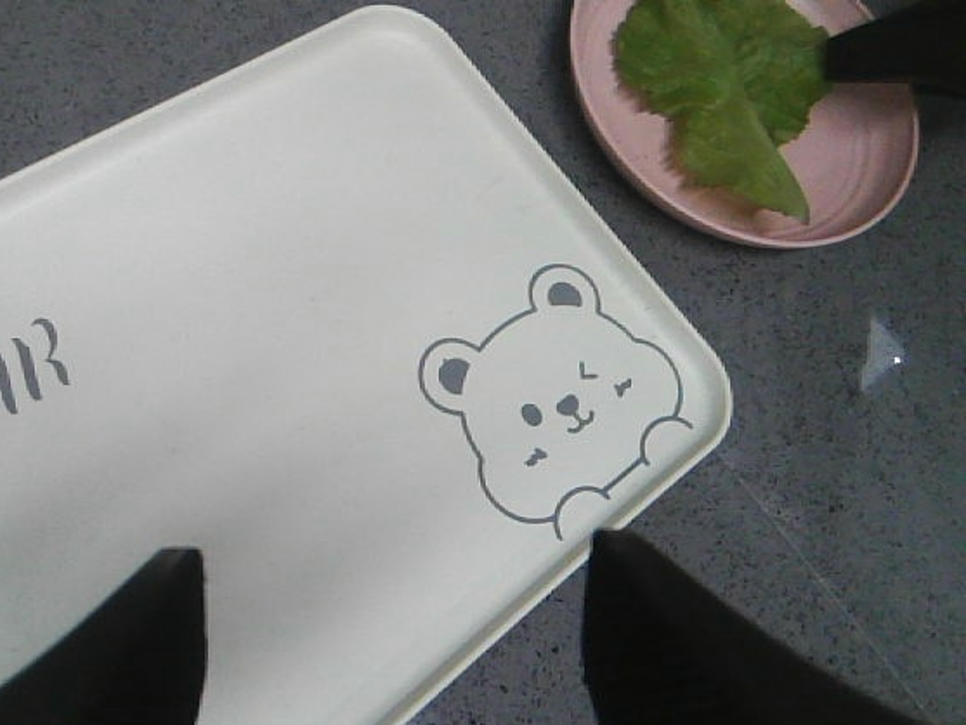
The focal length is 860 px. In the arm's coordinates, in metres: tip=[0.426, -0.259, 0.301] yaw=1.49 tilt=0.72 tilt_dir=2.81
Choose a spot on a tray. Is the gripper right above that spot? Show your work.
Tray: pixel (304, 325)
Spot straight below the gripper: (251, 638)
Offset right in the image ≈ 0.016 m
Offset up in the image ≈ 0.130 m
Image right, in the arm's axes = (cos(yaw), sin(yaw)) = (cos(1.49), sin(1.49)) = (0.081, 0.997)
Image up, in the arm's axes = (-sin(yaw), cos(yaw)) = (-0.997, 0.081)
Move = offset right × image right + offset up × image up = 0.016 × (0.081, 0.997) + 0.130 × (-0.997, 0.081) = (-0.128, 0.026) m
Goal = tip + move = (0.426, -0.259) + (-0.128, 0.026) = (0.298, -0.233) m
Distance to move = √((-0.128)² + 0.026²) = 0.131 m
Lined up (within 0.02 m)? 0.131 ≥ 0.02, so no
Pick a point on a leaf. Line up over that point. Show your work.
Leaf: pixel (729, 68)
Spot straight below the gripper: (251, 638)
Offset right in the image ≈ 0.228 m
Offset up in the image ≈ 0.283 m
Image right, in the arm's axes = (cos(yaw), sin(yaw)) = (cos(1.49), sin(1.49)) = (0.081, 0.997)
Image up, in the arm's axes = (-sin(yaw), cos(yaw)) = (-0.997, 0.081)
Move = offset right × image right + offset up × image up = 0.228 × (0.081, 0.997) + 0.283 × (-0.997, 0.081) = (-0.264, 0.250) m
Goal = tip + move = (0.426, -0.259) + (-0.264, 0.250) = (0.162, -0.009) m
Distance to move = √((-0.264)² + 0.250²) = 0.364 m
Lined up before the move (within 0.02 m)? 0.364 ≥ 0.02, so no
